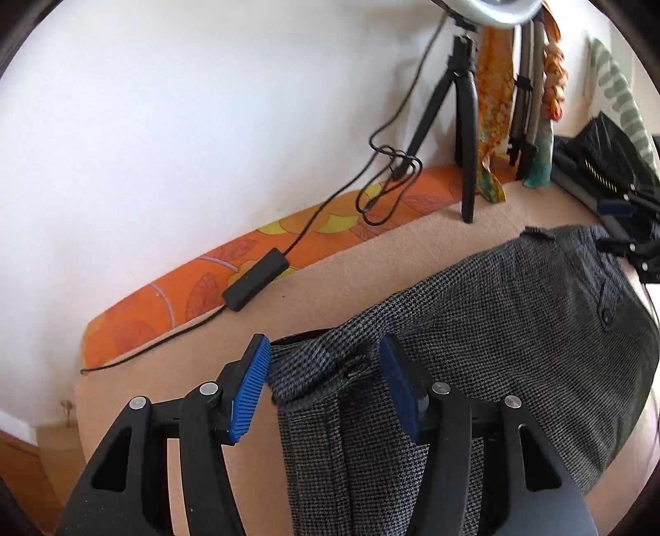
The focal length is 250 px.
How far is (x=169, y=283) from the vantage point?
25.6 centimetres

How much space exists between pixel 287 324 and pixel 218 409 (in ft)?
0.45

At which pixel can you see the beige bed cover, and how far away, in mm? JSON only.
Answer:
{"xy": [391, 264], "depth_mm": 223}

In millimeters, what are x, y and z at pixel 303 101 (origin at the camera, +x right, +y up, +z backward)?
(-19, 159, -195)

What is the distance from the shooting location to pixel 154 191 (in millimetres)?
196

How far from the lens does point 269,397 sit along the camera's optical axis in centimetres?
16.8

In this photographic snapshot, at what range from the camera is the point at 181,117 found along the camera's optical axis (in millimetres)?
160

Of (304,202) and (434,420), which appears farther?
(304,202)

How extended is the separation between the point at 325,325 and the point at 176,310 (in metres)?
0.16

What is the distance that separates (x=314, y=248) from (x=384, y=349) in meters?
0.16

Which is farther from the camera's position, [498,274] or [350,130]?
[350,130]

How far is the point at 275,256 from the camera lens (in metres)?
0.23

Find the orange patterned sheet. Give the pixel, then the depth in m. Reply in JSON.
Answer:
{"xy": [185, 297], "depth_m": 0.239}

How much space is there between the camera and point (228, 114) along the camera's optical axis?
0.584 feet

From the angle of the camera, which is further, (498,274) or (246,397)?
(498,274)

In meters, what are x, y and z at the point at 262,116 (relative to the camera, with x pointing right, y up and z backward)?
(-0.056, 0.141, -0.193)

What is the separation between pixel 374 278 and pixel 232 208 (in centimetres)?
16.2

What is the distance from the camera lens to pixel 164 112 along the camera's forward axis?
14.9 cm

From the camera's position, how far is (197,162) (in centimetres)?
19.8
